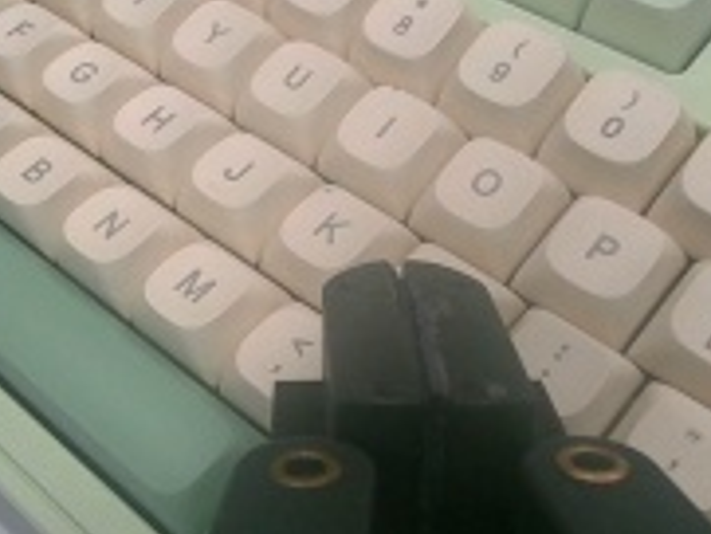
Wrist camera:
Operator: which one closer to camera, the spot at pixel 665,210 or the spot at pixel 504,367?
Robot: the spot at pixel 504,367
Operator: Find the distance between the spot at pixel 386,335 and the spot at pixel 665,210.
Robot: approximately 55 mm
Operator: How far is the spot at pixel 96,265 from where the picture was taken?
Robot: approximately 127 mm
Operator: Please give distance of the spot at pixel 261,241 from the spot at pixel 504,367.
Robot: approximately 57 mm
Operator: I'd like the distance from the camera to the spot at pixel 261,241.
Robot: approximately 129 mm
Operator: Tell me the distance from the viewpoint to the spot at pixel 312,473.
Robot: approximately 73 mm
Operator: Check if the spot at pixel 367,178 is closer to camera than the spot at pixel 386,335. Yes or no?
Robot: no
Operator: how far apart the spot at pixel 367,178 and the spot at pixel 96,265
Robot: approximately 43 mm
